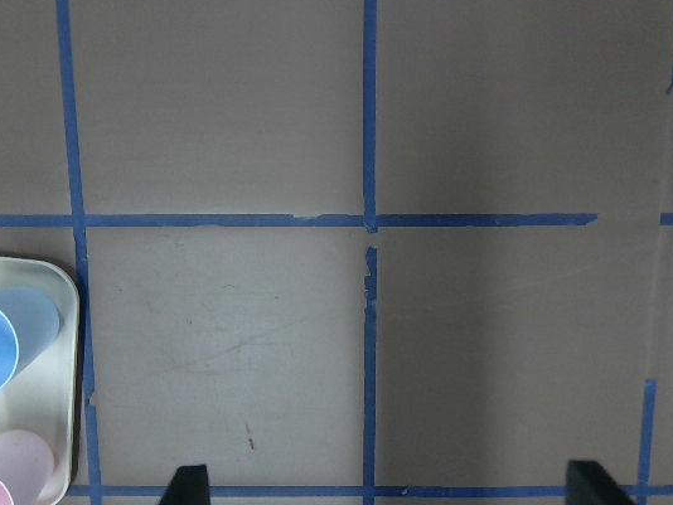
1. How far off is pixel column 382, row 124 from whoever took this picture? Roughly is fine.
~47cm
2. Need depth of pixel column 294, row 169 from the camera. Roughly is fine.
~48cm
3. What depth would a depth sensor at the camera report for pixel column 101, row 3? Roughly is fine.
~46cm
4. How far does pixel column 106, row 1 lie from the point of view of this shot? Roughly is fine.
~46cm
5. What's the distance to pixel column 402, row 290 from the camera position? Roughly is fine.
~49cm
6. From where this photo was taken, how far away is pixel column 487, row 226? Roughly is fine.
~48cm
